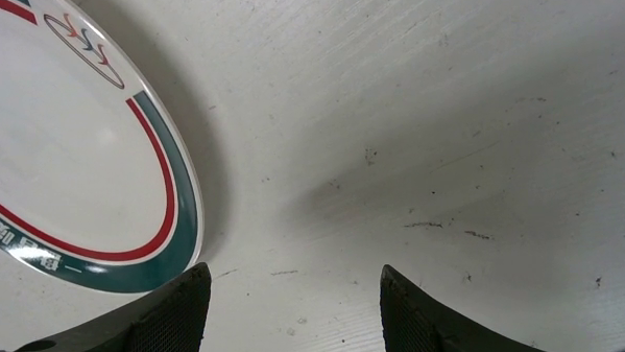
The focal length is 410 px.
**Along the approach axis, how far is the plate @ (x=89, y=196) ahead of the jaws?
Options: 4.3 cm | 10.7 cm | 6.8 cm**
6.8 cm

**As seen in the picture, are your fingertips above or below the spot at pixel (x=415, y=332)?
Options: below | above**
above

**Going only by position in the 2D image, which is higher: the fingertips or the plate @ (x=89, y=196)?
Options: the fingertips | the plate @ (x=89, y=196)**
the plate @ (x=89, y=196)

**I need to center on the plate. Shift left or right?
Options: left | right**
left

